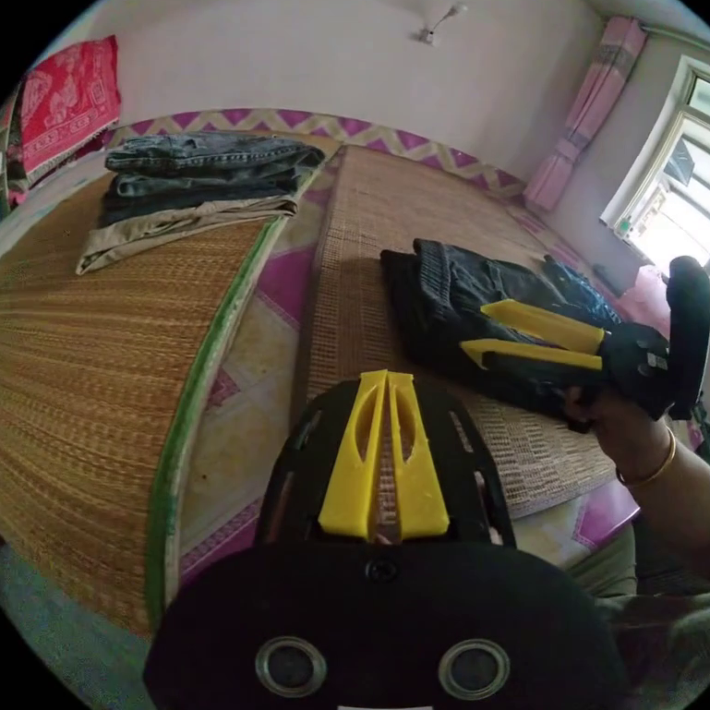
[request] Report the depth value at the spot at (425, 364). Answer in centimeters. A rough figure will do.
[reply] It's 32 centimeters away.
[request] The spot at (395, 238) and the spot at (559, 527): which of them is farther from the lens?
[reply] The spot at (395, 238) is further away.
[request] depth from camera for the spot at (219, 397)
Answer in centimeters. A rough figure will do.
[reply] 26 centimeters, roughly.
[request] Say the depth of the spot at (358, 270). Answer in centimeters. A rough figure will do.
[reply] Somewhere near 44 centimeters.
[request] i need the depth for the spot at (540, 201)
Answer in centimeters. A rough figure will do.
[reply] Maybe 150 centimeters.
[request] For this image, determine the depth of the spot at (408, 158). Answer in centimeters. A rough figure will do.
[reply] Close to 166 centimeters.
